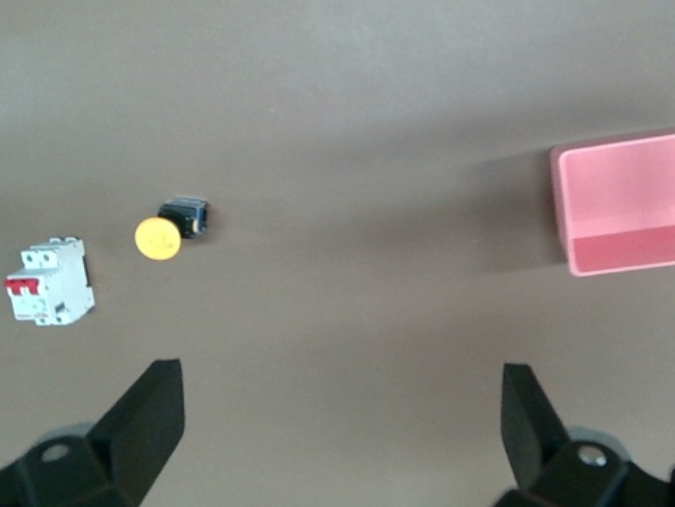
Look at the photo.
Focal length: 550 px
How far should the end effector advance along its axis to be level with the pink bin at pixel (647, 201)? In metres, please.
0.343 metres
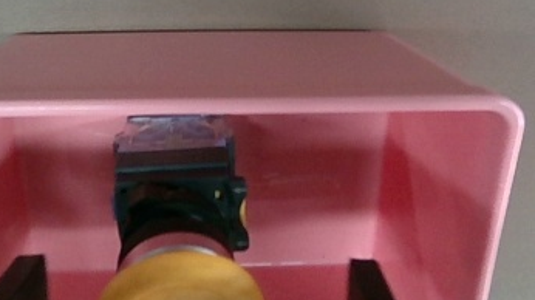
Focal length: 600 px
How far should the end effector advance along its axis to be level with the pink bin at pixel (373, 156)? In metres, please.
0.049 metres
